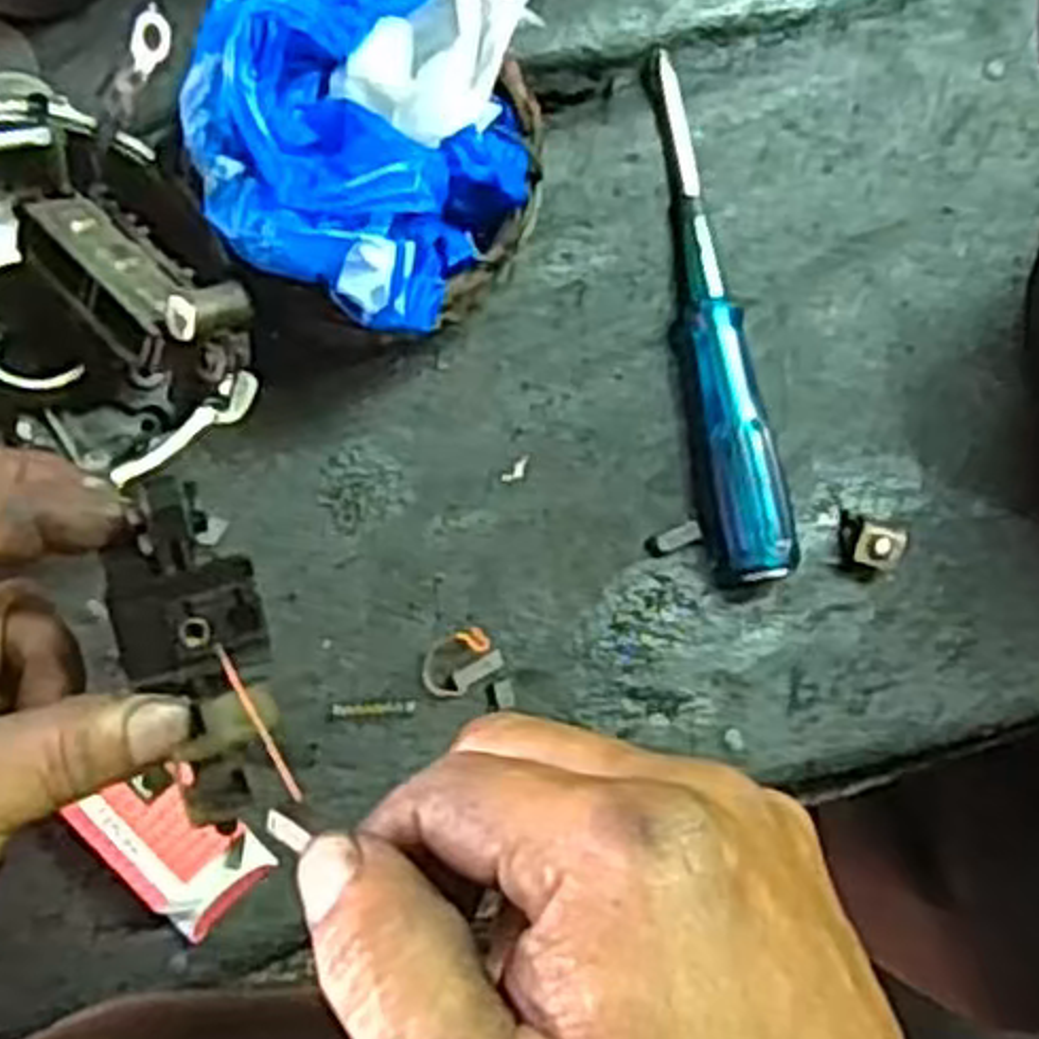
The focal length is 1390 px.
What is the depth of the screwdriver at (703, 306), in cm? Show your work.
Edges: (652, 57), (784, 579)
True size parallel to the image plane ≈ 20.2 cm
Size in the image = √((784 − 652)² + (579 − 57)²) = 538 px
Distance from the camera = focal length × true size ÷ size in the image = 1390 × 20.2 ÷ 538 = 52.2 cm
